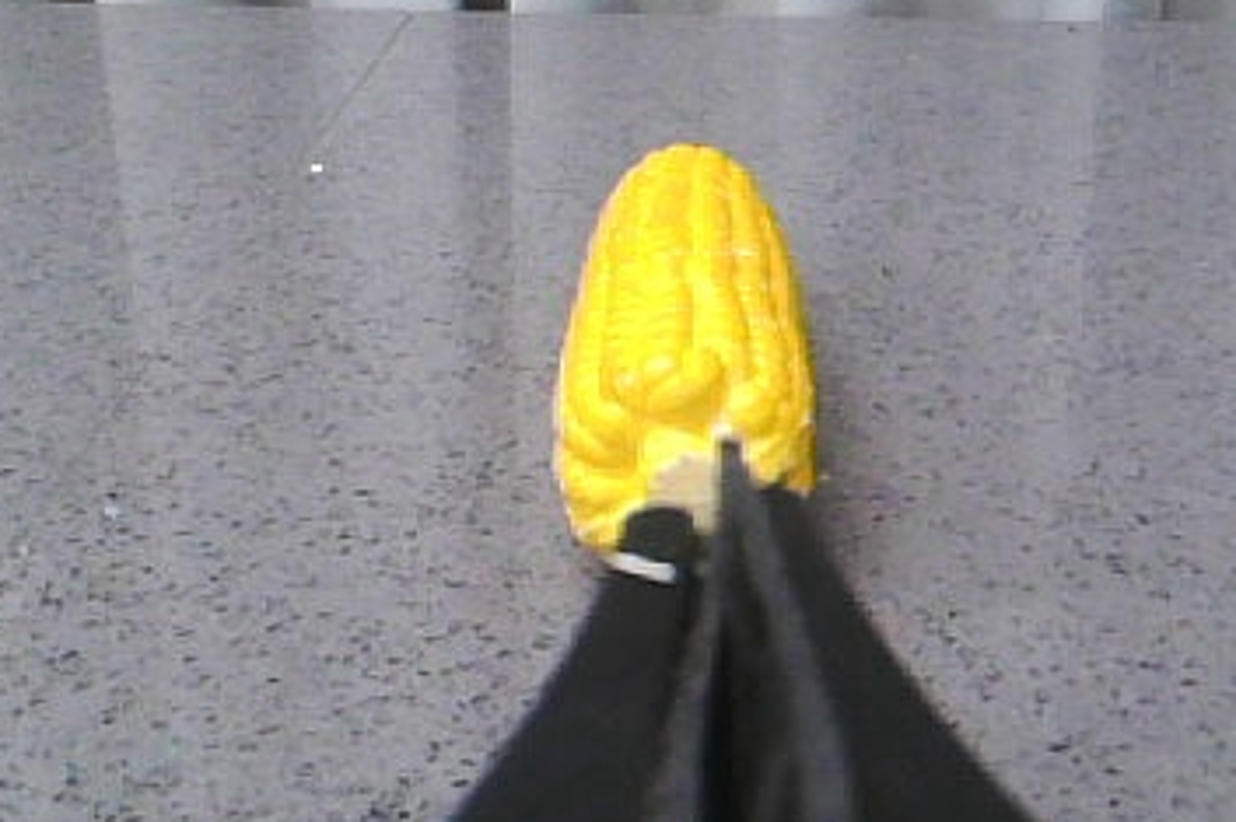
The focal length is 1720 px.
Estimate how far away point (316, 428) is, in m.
0.37
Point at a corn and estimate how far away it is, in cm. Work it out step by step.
Pixel: (684, 348)
Edges: (565, 349), (807, 349)
Size in the image = 807 - 565 = 242 px
True size ≈ 4.4 cm
Depth = focal length · true size / size in the image = 1720 · 4.4 / 242 = 31.3 cm
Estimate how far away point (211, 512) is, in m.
0.34
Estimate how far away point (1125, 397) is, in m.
0.39
